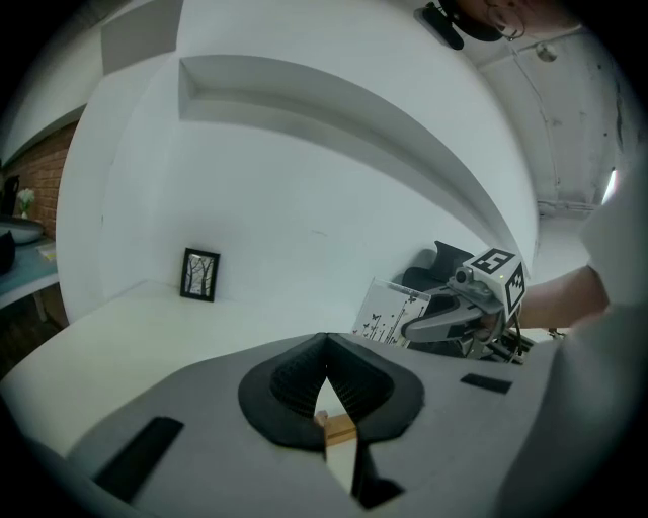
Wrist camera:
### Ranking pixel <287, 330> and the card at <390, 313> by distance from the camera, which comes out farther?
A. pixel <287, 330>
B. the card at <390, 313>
A. pixel <287, 330>

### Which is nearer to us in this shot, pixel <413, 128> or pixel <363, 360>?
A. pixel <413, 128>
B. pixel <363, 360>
B. pixel <363, 360>

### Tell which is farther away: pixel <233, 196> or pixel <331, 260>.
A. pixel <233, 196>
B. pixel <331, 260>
B. pixel <331, 260>

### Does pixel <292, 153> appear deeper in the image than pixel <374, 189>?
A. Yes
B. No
B. No

